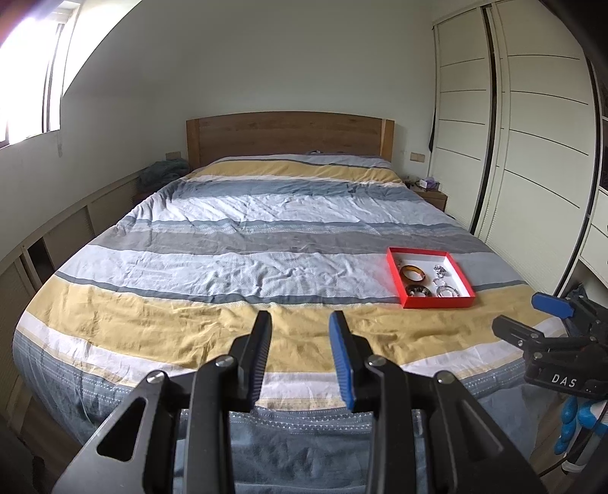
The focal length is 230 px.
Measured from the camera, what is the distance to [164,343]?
370 mm

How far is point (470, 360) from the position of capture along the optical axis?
1.092 feet

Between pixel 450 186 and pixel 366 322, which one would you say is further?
pixel 450 186

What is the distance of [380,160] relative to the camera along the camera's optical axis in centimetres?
173.7

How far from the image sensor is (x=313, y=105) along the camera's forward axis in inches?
67.51

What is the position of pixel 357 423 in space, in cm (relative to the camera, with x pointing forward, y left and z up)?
(26.5, -8.0, -24.1)

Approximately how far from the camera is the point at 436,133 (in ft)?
5.95

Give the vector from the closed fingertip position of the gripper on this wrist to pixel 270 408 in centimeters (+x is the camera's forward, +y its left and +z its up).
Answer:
(15.7, 4.5, -18.9)

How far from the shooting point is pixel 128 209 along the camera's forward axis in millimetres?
1564

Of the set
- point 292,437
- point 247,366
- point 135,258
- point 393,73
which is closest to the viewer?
point 247,366

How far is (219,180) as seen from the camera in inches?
56.53

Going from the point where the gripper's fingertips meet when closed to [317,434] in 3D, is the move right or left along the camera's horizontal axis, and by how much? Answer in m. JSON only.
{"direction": "right", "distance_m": 0.023}

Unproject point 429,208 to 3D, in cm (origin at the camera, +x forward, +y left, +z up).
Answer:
(110.5, -69.5, 25.8)

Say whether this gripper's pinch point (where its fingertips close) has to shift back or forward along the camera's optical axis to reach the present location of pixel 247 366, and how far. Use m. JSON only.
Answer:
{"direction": "back", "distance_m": 0.051}

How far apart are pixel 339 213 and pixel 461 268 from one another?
541 mm

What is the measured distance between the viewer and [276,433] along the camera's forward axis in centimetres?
24.3

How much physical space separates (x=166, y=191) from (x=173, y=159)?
94.0cm

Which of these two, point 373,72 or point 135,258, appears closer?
point 135,258

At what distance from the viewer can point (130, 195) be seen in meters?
1.56

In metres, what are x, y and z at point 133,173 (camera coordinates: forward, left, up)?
(1.571, 1.468, 0.724)

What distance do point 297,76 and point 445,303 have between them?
202.2 cm

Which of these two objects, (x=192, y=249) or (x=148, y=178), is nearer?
(x=192, y=249)

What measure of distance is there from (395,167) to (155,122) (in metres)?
2.36

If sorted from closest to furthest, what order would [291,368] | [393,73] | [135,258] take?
[291,368]
[135,258]
[393,73]

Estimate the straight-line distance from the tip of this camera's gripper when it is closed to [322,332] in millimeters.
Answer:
311

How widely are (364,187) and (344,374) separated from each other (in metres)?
1.45

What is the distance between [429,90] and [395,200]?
156.0 centimetres
